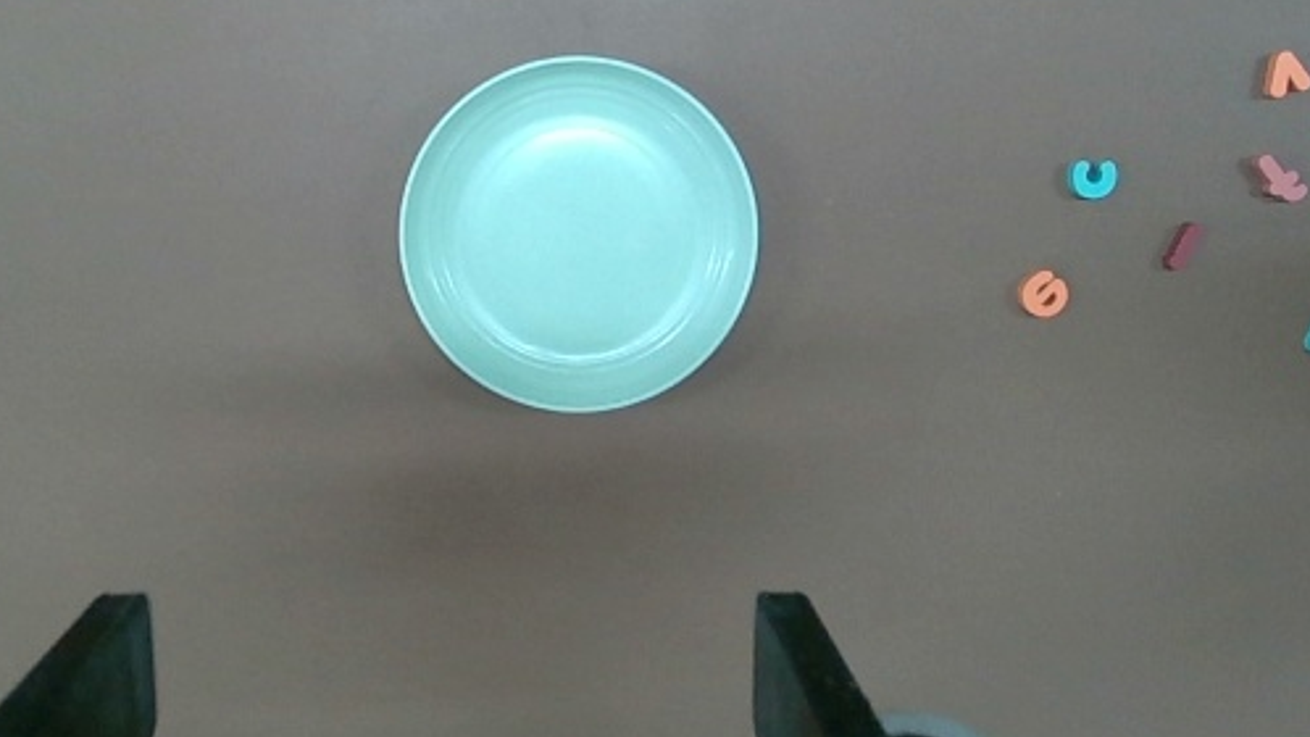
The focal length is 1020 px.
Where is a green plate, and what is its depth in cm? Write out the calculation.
Location: (580, 217)
Endpoints: (401, 234), (756, 234)
Size in the image = 756 − 401 = 355 px
Actual size ≈ 19.5 cm
Distance = focal length × actual size ÷ size in the image = 1020 × 19.5 ÷ 355 = 56.0 cm
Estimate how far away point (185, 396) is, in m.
0.599
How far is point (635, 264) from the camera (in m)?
0.578
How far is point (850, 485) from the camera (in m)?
0.596
